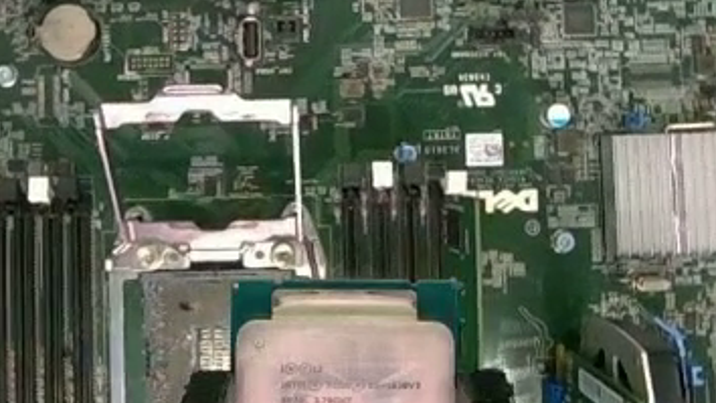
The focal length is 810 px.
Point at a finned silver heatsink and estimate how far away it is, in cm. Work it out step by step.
Pixel: (674, 187)
Endpoints: (672, 132), (677, 255)
Apparent size = √((677 − 672)² + (255 − 132)²) = 123 px
True size ≈ 4.2 cm
Distance = focal length × true size / apparent size = 810 × 4.2 / 123 = 27.7 cm
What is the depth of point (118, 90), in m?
0.285
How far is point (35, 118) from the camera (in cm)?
28.5
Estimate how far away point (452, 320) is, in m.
0.160
